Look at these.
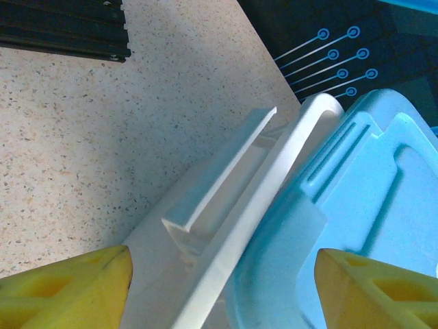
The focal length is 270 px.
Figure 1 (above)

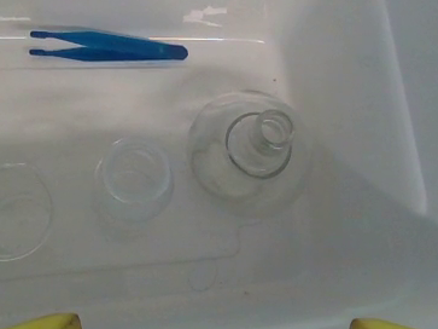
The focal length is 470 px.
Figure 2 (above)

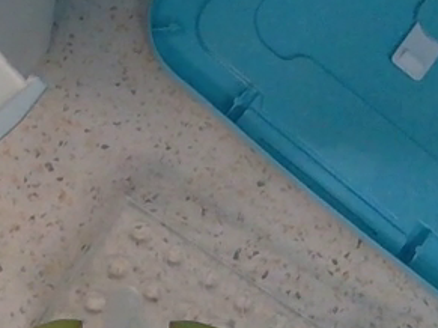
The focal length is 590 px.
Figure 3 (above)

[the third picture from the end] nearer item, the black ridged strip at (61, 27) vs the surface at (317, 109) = The surface at (317, 109)
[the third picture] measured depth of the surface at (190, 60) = 11.5 in
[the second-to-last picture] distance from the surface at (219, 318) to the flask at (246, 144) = 4.7 in
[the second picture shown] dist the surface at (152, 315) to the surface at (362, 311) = 5.2 in
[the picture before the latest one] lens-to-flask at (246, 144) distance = 10.5 in
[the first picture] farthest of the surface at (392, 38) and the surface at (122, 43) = The surface at (392, 38)
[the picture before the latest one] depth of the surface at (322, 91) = 12.1 in
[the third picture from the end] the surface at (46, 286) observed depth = 2.8 in
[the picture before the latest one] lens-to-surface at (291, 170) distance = 11.7 in
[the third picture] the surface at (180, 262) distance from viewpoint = 11.0 in
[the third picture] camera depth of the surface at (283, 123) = 11.7 in
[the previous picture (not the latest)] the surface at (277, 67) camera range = 14.1 in
